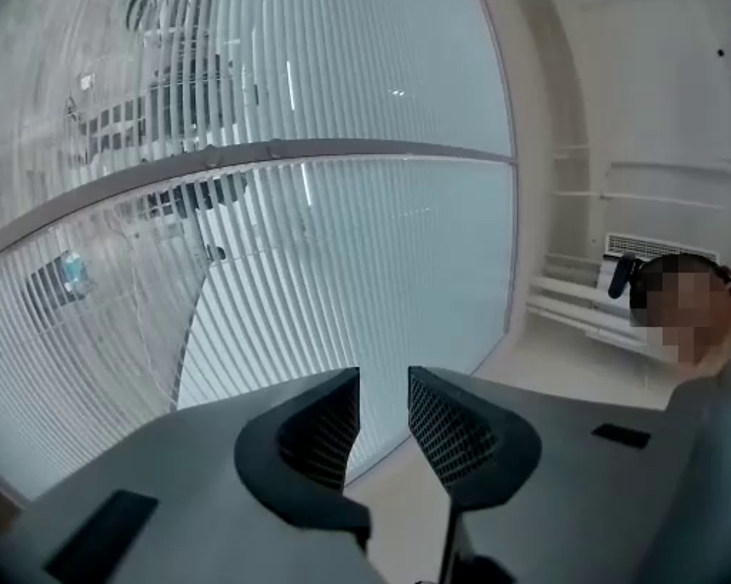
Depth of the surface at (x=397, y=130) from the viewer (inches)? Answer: That's 16in.
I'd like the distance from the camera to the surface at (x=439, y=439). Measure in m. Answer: Looks like 0.09m.
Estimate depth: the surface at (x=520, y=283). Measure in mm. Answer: I'd estimate 1074mm.
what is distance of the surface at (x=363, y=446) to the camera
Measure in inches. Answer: Looks like 25in.
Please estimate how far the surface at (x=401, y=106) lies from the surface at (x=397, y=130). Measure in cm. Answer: 7cm or so.
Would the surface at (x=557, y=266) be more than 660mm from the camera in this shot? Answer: yes
